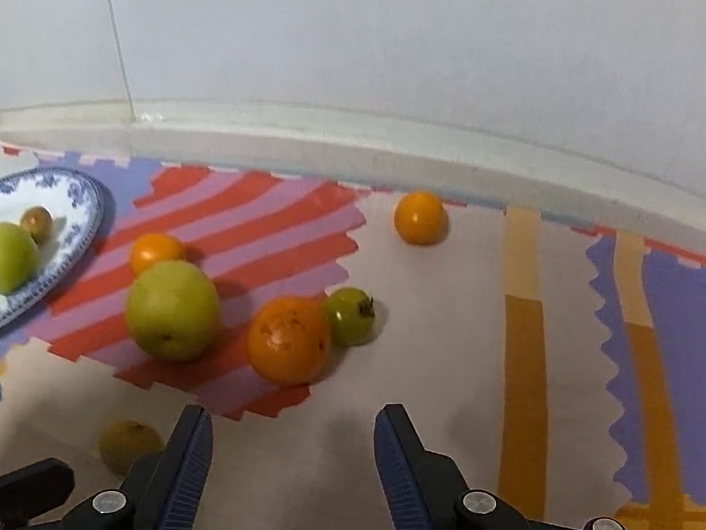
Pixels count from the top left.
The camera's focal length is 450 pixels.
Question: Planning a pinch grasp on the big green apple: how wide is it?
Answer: 51 millimeters

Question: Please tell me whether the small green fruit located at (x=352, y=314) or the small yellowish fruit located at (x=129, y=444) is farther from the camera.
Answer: the small green fruit

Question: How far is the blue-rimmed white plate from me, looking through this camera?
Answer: 325 millimeters

